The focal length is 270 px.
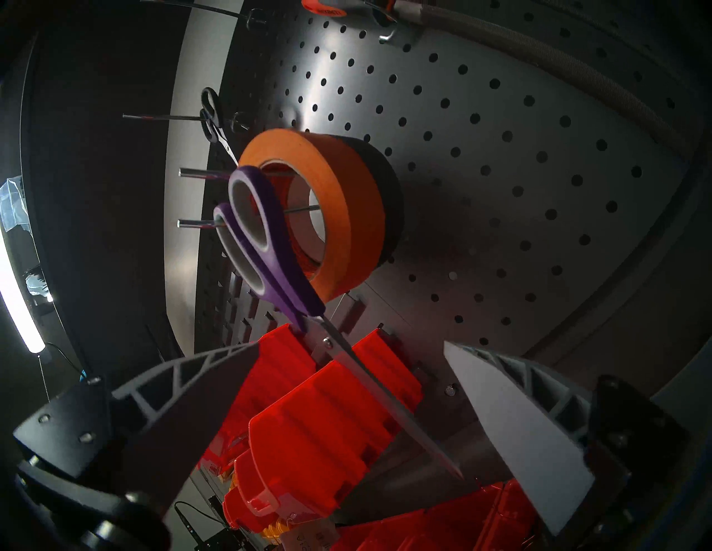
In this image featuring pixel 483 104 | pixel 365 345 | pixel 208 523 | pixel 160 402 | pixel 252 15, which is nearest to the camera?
pixel 160 402

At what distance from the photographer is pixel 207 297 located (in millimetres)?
561

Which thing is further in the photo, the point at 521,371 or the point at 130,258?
the point at 130,258

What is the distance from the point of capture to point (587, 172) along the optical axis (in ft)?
0.442

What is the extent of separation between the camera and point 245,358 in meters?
0.096

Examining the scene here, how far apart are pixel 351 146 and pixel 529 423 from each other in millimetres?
166

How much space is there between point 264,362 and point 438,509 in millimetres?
241

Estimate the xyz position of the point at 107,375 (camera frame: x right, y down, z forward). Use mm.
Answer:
(-823, 345, 769)

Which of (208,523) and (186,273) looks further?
(208,523)

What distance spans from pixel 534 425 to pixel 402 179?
0.635 feet

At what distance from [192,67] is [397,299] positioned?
52.6 cm

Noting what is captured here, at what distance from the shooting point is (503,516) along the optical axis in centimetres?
15.0

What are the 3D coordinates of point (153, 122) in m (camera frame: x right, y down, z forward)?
(-0.398, -0.305, 0.471)

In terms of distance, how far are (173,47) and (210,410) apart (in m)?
0.635

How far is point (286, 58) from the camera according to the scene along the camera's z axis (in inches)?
10.43

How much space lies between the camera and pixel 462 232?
0.195 m

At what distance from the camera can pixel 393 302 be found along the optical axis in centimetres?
25.2

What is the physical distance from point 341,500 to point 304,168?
0.205 metres

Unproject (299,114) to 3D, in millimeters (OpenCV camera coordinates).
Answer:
(-55, -168, 272)

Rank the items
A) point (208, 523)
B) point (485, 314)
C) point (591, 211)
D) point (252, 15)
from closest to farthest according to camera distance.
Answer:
point (591, 211)
point (485, 314)
point (252, 15)
point (208, 523)

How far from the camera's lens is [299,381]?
31.6 centimetres

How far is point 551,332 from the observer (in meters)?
0.172

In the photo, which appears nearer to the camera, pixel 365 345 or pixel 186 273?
pixel 365 345
